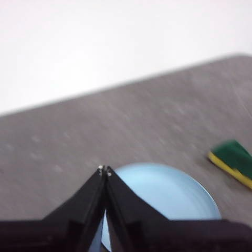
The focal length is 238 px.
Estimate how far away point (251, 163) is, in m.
0.437
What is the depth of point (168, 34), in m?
0.873
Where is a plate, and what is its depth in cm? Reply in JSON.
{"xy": [169, 199], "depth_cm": 42.2}
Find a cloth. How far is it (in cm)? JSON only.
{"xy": [242, 165], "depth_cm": 44.2}
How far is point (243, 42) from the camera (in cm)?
105.4
